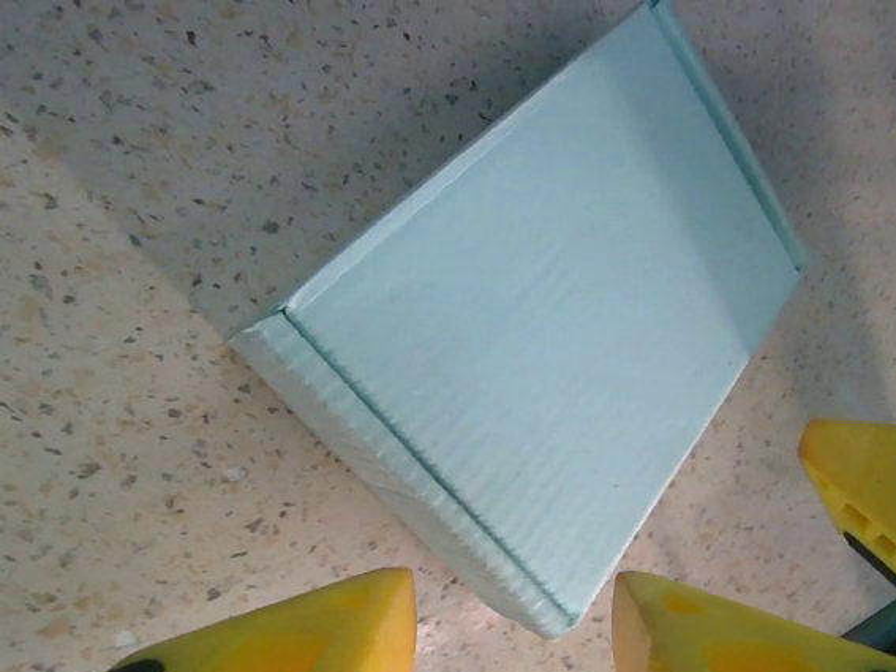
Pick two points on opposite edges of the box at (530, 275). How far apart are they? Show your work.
Physical span ≈ 10.0 cm
Endpoints: (443, 168), (682, 461)
Apparent span = √((682 - 443)² + (461 - 168)²) = 378 px
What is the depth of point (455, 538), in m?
0.138
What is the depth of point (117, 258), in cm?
13.9
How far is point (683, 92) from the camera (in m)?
0.184
